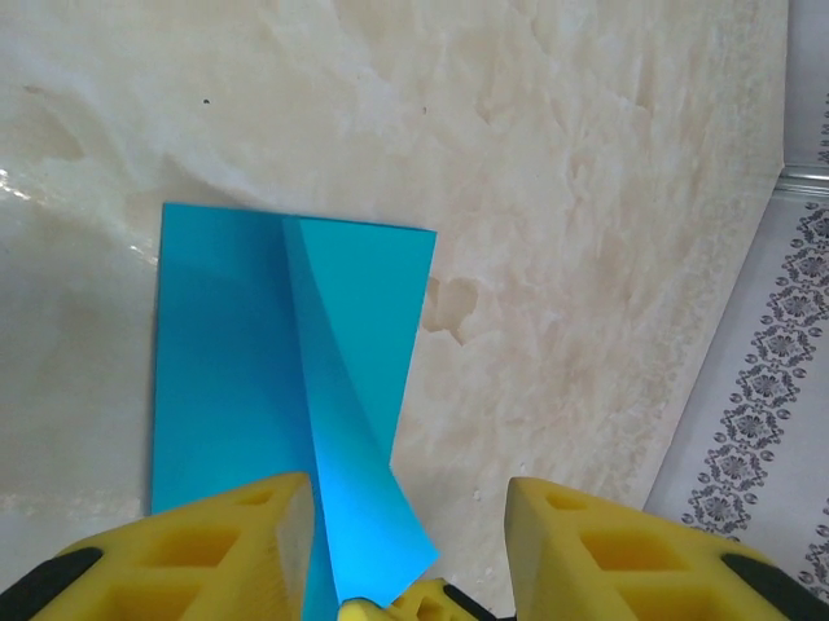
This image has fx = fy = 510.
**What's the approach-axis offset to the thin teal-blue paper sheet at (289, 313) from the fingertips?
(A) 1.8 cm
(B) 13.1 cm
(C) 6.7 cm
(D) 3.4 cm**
C

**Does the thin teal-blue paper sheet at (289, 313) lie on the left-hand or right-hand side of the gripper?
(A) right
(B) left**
B

